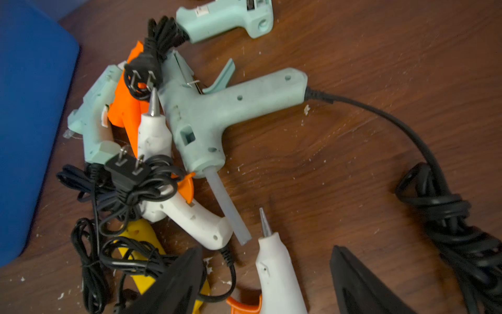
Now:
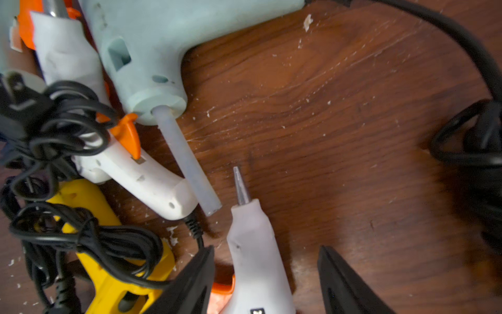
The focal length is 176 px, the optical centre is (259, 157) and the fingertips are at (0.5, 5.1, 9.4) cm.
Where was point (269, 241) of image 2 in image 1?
[288, 265]
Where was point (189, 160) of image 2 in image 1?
[228, 202]
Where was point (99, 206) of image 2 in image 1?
[153, 240]
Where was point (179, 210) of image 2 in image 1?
[220, 241]
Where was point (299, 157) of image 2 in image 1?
[306, 199]
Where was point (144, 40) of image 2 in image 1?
[203, 126]
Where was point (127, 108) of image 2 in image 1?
[189, 168]
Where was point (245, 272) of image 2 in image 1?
[271, 289]
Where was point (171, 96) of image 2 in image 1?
[218, 160]
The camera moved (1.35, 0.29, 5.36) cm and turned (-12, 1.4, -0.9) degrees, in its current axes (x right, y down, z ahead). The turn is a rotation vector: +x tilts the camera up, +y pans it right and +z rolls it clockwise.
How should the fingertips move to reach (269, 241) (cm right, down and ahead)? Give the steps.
In image 1: (288, 265)
Lens distortion: small, but non-square pixels can throw off triangulation
Depth ≈ 11.5 cm
Right of the camera ≈ 0.7 cm
Down from the camera ≈ 5.1 cm
From the fingertips = (right, down, depth) - fingertips = (0.7, 5.1, 11.5) - (0.5, 5.1, 9.4) = (0.2, 0.0, 2.1) cm
Would the fingertips close on that exact spot? no
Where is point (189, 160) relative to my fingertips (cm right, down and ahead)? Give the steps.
In image 1: (228, 202)
Lens distortion: small
Corrected for the turn = (228, 202) rotated by (12, -1.4, 0.9) degrees = (224, 164)
Shift in x = 224 - 189 = 35 px
Pixels from centre = 224 - 259 = -35 px
Depth = (focal length * move right - pixels from centre * move ahead) / shift = (176 * 1.35 - (-35) * 5.36) / 35 = (237.6 - (-187.6)) / 35 = 425.2 / 35 = 12.1 cm
Right of the camera = (x - centre x) * depth / focal length = (189 - 259) * 12.1 / 176 = -4.8 cm
Down from the camera = (y - centre y) * depth / focal length = (160 - 157) * 12.1 / 176 = 0.2 cm
From the fingertips = (right, down, depth) - fingertips = (-4.8, 0.2, 12.1) - (0.5, 5.1, 9.4) = (-5.3, -4.9, 2.7) cm
Would the fingertips close on that exact spot? no
